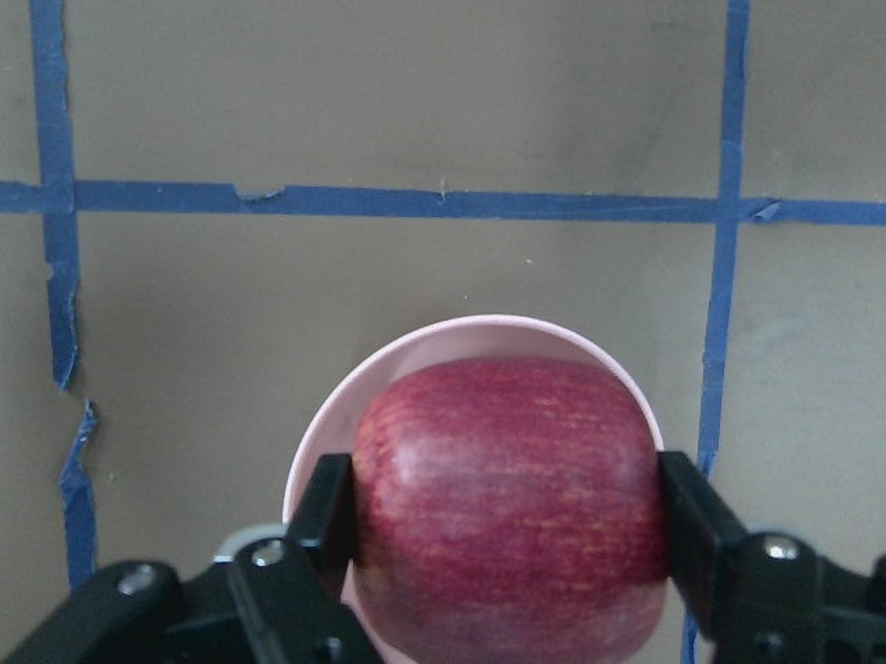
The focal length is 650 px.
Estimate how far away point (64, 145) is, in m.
0.204
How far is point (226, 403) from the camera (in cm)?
22.7
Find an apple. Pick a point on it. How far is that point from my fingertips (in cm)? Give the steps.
Where the fingertips would meet: pixel (500, 486), depth ≈ 15.9 cm
Apple: pixel (508, 490), depth ≈ 13.1 cm
Ahead = object depth - fingertip depth = 13.1 - 15.9 = -2.8 cm
Right of the fingertips ≈ 0.0 cm
Down from the fingertips ≈ -0.6 cm
Total distance = √(ahead² + right² + down²) = √((-2.8)² + 0.0² + (-0.6)²) = 2.9 cm
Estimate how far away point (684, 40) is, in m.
0.246
